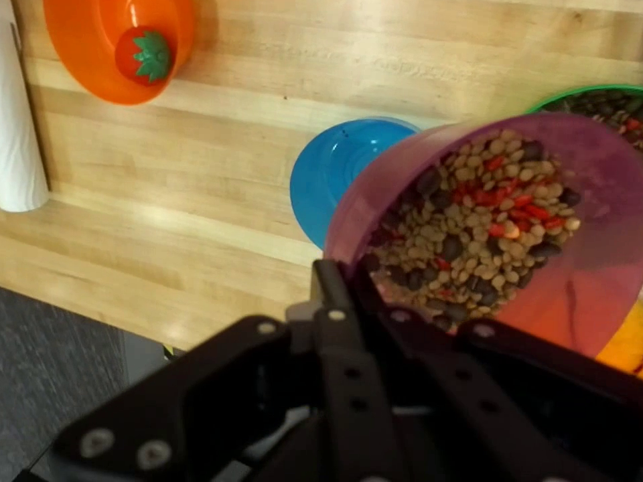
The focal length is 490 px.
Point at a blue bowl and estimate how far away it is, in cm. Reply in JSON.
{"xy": [337, 154], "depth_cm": 38.9}
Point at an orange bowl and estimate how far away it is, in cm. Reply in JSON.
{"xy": [87, 22], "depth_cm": 40.0}
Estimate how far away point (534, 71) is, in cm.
31.4
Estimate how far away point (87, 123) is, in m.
0.48
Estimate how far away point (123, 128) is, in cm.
46.4
